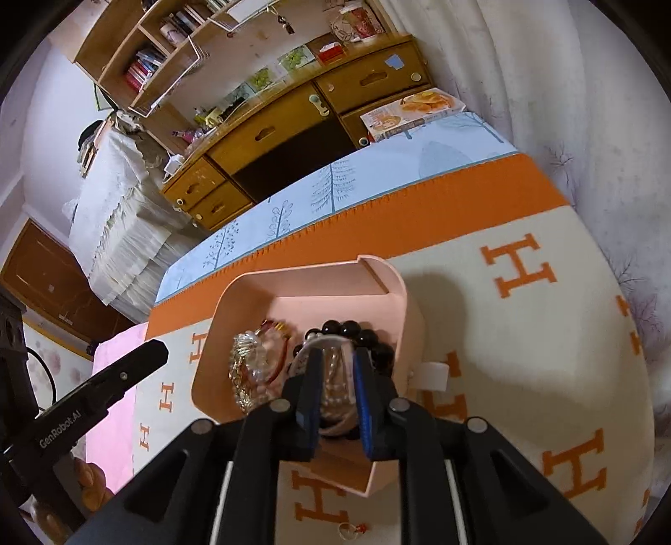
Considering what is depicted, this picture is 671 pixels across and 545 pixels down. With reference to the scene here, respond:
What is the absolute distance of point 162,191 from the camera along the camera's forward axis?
0.921 metres

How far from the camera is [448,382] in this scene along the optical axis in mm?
141

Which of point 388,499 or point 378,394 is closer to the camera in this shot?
point 378,394

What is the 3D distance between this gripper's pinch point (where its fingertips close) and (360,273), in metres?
0.065

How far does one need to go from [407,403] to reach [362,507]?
0.115 metres

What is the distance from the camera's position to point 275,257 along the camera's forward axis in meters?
0.286

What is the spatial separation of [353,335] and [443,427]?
108 millimetres

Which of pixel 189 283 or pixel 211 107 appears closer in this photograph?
pixel 189 283

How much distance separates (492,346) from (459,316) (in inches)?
1.24

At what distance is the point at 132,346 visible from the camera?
0.753 m

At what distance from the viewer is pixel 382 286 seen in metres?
0.182

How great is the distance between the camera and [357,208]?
10.10 inches

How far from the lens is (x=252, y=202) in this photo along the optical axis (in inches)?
40.68

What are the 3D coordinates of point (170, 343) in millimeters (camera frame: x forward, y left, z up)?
(338, 262, -86)

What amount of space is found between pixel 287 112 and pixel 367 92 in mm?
267

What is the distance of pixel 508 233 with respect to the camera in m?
0.161

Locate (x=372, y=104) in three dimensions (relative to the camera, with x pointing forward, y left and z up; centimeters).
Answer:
(66.6, -11.4, 59.2)

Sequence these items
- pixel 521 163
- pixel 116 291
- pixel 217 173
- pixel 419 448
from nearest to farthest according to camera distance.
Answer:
pixel 419 448 → pixel 521 163 → pixel 217 173 → pixel 116 291

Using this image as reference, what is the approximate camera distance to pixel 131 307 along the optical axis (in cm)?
165.3

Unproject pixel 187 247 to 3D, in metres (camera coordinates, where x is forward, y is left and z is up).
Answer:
(1.147, 0.766, 0.209)

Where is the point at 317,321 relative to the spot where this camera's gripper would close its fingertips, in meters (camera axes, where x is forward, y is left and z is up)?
(0.084, 0.017, 0.009)

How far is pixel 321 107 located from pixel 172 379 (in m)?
0.835

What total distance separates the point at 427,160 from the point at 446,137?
51 millimetres

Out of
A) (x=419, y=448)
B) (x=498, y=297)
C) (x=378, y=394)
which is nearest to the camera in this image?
(x=419, y=448)

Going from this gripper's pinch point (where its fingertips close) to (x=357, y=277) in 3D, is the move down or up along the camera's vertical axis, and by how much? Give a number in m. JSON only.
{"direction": "up", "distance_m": 0.044}

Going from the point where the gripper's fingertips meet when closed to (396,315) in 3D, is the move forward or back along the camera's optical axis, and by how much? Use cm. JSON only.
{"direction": "forward", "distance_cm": 5.0}

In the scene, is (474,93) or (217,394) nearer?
(217,394)
